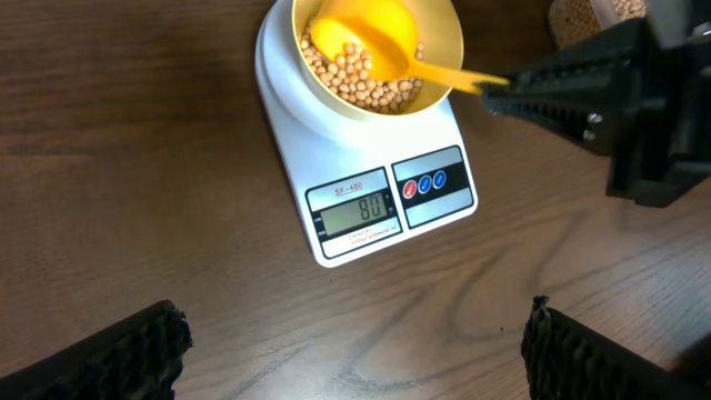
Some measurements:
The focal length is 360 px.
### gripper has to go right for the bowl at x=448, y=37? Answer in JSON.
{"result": true}

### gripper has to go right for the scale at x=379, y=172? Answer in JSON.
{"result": true}

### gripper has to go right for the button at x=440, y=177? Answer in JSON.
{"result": true}

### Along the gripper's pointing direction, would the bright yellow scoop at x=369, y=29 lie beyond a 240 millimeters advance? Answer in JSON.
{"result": false}

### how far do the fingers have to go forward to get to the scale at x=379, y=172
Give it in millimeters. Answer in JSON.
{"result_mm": 195}

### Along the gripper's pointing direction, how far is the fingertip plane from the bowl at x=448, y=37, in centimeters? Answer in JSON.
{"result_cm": 21.5}

